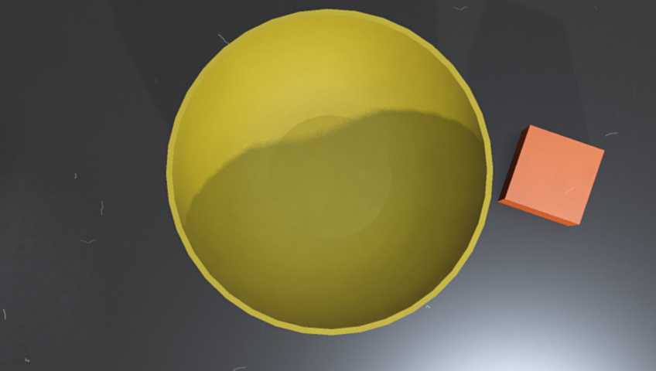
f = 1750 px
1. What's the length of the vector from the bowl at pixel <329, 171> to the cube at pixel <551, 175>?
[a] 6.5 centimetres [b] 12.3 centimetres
b
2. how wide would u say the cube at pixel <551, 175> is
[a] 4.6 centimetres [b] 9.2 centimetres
a
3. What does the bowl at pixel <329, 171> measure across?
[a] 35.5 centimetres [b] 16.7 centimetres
b
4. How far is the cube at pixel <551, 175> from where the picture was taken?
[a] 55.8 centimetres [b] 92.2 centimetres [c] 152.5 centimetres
b
